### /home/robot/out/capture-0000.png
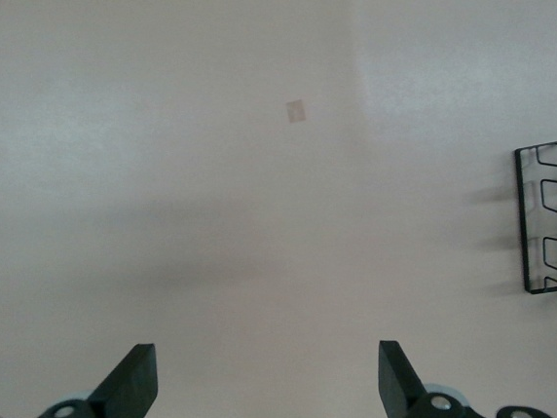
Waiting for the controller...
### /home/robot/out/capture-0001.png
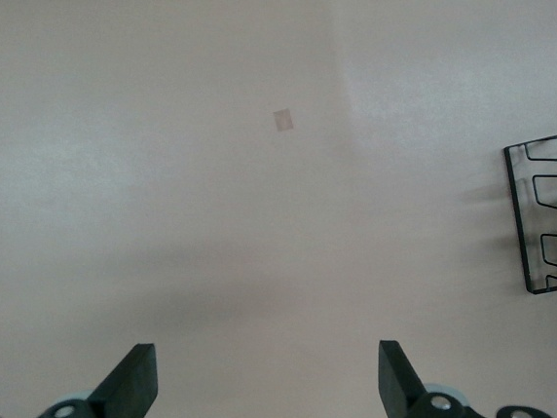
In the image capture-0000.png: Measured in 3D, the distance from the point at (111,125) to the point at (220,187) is 184 mm.
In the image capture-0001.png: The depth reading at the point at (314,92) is 548 mm.
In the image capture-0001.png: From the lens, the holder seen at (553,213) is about 542 mm away.
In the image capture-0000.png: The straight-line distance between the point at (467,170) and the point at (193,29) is 445 mm.
